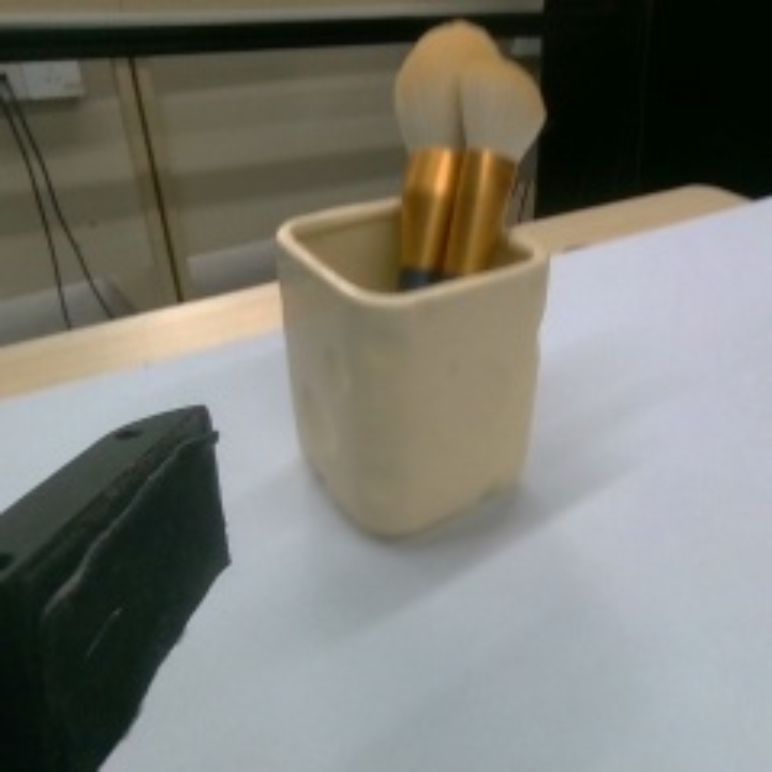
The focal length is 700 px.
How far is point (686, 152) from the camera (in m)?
1.398
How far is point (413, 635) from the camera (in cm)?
24.3
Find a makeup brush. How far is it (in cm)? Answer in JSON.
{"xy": [503, 98], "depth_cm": 24.8}
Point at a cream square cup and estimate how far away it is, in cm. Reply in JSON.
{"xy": [413, 361], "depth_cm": 22.7}
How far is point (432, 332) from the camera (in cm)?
22.6
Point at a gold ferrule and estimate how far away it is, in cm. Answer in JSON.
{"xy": [432, 172], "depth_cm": 26.6}
